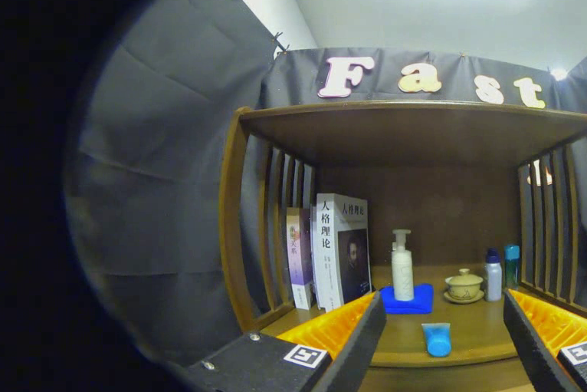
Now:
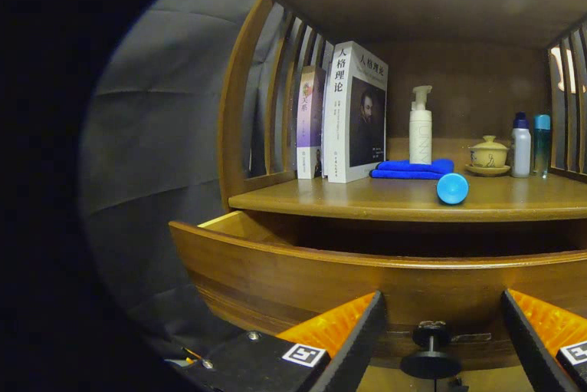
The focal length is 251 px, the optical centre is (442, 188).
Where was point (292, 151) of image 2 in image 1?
[288, 287]
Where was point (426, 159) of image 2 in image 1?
[409, 293]
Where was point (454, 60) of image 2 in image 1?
[429, 186]
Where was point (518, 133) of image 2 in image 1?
[490, 267]
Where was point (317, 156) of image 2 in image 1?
[311, 291]
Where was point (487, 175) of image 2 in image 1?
[464, 303]
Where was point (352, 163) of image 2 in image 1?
[345, 302]
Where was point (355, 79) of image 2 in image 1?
[340, 232]
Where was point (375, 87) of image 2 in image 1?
[358, 229]
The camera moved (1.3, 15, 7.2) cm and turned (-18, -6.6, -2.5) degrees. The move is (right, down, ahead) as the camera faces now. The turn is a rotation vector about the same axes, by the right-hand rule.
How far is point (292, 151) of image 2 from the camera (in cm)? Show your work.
In image 1: (288, 287)
Lens distortion: too large to triangulate
Estimated depth ~ 38.3 cm
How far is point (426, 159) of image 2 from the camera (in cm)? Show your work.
In image 1: (409, 293)
Lens distortion: too large to triangulate
Estimated depth ~ 46.5 cm
